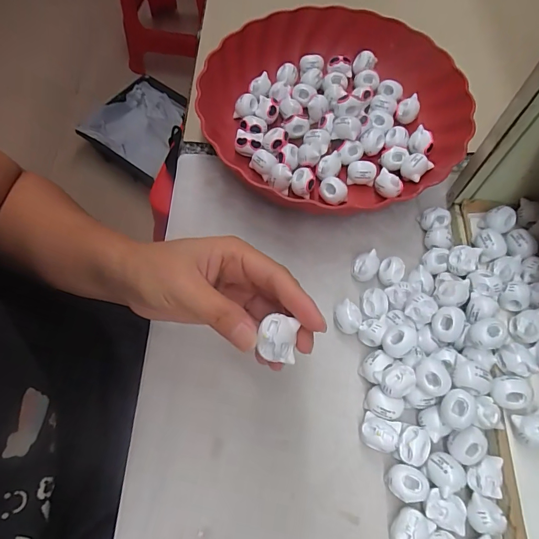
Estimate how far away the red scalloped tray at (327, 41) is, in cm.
37.7
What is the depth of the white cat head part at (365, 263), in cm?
32.5
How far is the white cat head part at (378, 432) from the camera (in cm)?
27.2
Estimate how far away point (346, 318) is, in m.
0.30
